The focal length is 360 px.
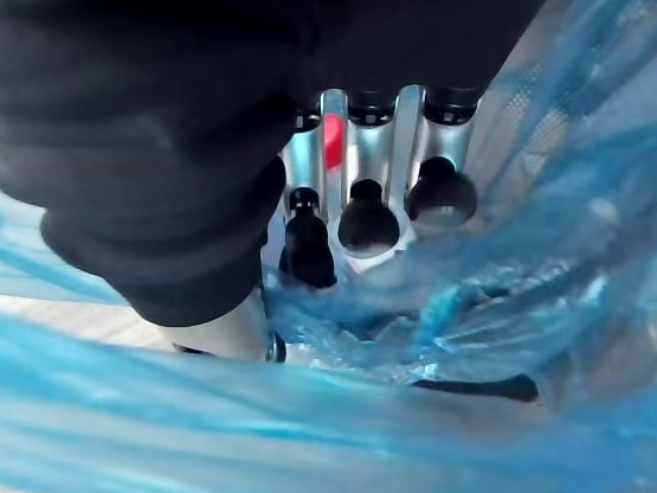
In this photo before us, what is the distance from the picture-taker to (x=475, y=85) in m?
0.07

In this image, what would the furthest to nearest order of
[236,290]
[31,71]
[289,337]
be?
[289,337], [236,290], [31,71]

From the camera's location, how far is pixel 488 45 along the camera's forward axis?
0.191 feet

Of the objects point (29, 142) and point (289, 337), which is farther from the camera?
point (289, 337)

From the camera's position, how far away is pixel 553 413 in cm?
14.6

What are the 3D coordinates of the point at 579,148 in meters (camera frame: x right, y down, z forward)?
(0.108, -0.042, 0.160)

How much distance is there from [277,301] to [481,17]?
3.64 inches

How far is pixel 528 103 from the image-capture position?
0.17m

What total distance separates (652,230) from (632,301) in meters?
0.03

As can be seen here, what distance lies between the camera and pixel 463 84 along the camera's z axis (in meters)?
0.07

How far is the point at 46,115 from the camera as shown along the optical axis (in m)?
0.04

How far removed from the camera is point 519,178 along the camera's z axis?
6.30 inches

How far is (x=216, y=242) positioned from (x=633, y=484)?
0.19 metres

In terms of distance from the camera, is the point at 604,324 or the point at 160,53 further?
the point at 604,324

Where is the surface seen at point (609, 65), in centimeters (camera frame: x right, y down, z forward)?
(12.4, -8.0, 16.4)

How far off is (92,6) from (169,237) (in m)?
0.04

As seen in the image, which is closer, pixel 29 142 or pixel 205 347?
pixel 29 142

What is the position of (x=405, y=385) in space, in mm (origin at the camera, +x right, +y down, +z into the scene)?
(30, 55, 140)

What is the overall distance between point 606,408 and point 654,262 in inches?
2.36

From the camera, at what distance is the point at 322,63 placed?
0.174ft

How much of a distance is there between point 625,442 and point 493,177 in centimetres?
11.9

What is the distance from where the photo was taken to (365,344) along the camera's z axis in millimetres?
131

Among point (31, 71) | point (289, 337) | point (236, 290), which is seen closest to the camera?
point (31, 71)
